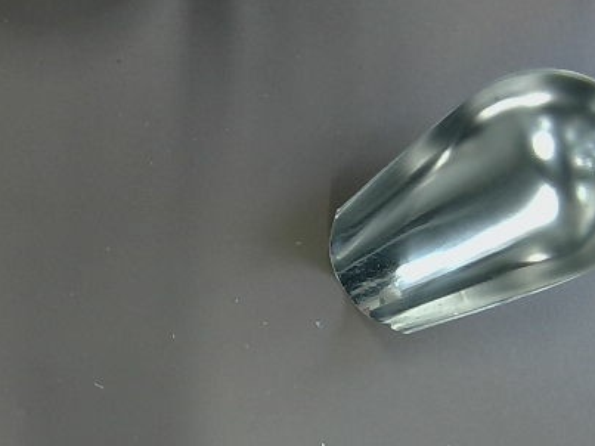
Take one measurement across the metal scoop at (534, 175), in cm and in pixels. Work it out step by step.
Physical size ≈ 9.6 cm
Opposite edges: (479, 93), (594, 265)
Size in the image = sqrt((594 - 479)^2 + (265 - 93)^2) = 207 px
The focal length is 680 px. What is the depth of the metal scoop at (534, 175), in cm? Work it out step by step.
Distance from the camera = focal length * physical size / size in the image = 680 * 9.6 / 207 = 31.5 cm
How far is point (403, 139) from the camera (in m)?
0.35
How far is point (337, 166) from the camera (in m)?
0.35
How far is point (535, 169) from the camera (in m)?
0.32
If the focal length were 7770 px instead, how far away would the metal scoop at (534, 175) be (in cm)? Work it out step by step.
Distance from the camera = focal length * physical size / size in the image = 7770 * 9.6 / 207 = 360.3 cm
